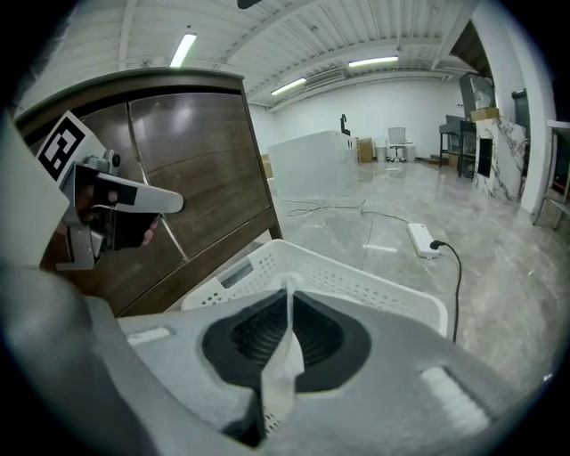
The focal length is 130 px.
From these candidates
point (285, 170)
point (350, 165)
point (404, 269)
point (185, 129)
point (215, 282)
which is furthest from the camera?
point (350, 165)

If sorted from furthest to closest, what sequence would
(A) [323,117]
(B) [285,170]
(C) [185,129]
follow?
(A) [323,117]
(B) [285,170]
(C) [185,129]

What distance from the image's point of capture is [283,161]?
1277 mm

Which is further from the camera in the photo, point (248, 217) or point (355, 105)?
point (355, 105)

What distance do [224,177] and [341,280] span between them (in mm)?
422

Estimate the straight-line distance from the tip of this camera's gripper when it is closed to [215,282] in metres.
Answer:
0.204

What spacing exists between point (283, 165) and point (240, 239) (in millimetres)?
1076

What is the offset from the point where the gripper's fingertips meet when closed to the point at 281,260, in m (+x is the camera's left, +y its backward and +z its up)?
(0.012, -0.229, -0.040)

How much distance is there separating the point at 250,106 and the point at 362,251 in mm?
5659

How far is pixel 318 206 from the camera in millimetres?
1047

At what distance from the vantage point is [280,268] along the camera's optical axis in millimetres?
344

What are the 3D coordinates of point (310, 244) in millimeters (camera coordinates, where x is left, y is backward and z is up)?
(-100, -629, -97)

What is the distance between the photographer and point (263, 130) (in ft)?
14.501

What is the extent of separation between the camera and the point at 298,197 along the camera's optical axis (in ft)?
4.506

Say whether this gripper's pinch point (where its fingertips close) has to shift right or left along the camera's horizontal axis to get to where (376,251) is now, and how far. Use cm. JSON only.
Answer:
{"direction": "right", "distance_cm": 35.5}

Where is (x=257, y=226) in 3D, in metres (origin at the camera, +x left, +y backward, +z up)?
(0.122, -0.514, -0.010)

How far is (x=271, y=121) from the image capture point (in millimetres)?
4616

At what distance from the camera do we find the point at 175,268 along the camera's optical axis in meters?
0.290

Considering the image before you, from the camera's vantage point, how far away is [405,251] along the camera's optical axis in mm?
432

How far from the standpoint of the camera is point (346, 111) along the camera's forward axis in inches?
133.21

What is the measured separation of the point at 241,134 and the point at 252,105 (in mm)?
5356

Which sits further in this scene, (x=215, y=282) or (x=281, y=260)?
(x=281, y=260)

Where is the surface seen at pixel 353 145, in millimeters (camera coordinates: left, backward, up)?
(-908, -1660, 1119)

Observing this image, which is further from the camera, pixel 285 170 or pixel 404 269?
pixel 285 170

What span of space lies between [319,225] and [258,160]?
48.3 centimetres

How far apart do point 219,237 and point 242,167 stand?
249mm

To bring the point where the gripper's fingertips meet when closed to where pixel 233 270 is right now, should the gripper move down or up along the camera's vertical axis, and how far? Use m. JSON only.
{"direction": "down", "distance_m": 0.044}
